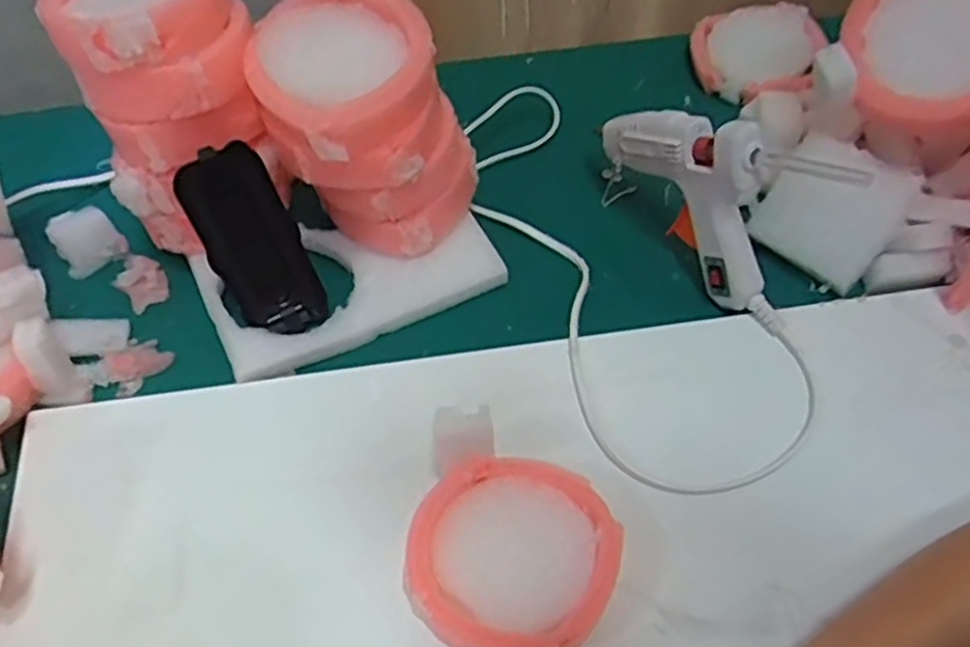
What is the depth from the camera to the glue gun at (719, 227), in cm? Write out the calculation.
Edges: (601, 131), (764, 280)
Real size parallel to the image plane ≈ 12.9 cm
Size in the image = sqrt((764 - 601)^2 + (280 - 131)^2) = 221 px
Focal length ≈ 740 px
Depth = focal length * real size / size in the image = 740 * 12.9 / 221 = 43.2 cm
